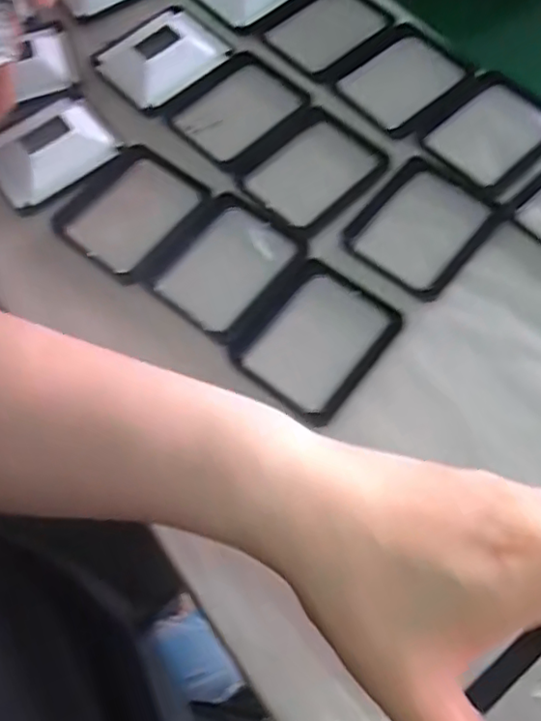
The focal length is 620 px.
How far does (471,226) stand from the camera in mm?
364

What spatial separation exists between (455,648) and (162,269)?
252mm

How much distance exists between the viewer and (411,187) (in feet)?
1.230

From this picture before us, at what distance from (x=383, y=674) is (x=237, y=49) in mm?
397

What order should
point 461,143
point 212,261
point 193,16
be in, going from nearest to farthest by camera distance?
1. point 212,261
2. point 461,143
3. point 193,16

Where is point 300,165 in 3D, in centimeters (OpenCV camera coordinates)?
(1.9, -12.3, 38.9)

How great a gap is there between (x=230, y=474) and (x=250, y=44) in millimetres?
348

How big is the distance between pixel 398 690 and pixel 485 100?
1.196 feet

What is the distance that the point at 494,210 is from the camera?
368 millimetres

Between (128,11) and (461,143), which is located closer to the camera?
(461,143)

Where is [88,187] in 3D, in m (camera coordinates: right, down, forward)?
(-0.114, -0.108, 0.386)

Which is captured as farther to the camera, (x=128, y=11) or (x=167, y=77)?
(x=128, y=11)

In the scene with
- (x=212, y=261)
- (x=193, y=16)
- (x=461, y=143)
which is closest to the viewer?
(x=212, y=261)

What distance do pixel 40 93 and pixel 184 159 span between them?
0.382 ft

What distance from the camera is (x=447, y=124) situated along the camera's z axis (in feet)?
1.308

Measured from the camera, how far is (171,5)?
1.483ft

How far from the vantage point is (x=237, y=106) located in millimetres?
412

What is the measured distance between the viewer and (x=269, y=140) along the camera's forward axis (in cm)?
39.8

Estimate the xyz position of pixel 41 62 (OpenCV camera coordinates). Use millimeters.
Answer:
(-156, -202, 420)

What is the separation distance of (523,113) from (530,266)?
0.413ft

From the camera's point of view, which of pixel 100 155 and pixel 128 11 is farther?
pixel 128 11

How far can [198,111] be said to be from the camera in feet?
1.343

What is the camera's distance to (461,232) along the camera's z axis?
362 millimetres
